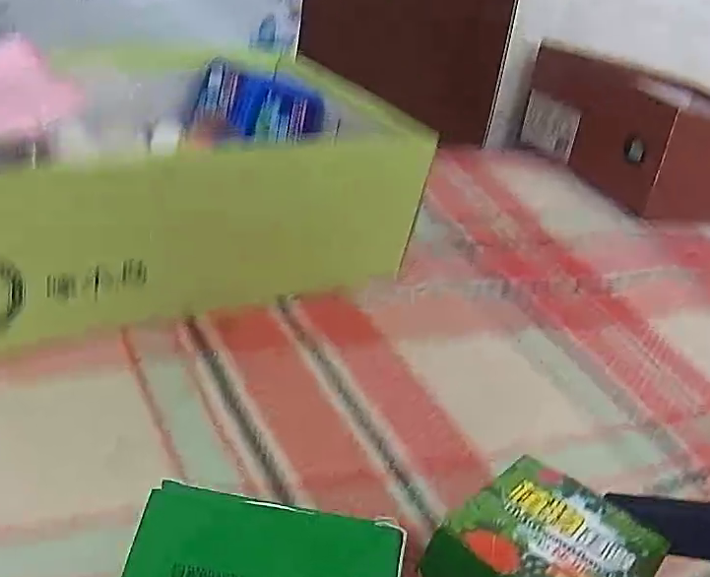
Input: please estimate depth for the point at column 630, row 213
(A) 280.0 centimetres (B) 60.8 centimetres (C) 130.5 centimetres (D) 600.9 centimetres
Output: (B)
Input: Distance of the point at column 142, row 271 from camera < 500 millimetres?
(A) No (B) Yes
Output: (B)
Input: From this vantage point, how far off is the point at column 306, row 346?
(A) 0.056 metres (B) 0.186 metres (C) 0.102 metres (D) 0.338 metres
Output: (D)
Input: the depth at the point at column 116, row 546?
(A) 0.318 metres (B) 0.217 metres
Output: (B)
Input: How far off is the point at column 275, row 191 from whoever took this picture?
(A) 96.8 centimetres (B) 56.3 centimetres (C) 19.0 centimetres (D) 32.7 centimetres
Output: (D)
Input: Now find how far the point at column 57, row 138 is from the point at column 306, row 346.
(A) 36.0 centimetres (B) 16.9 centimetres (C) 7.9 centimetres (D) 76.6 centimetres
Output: (B)
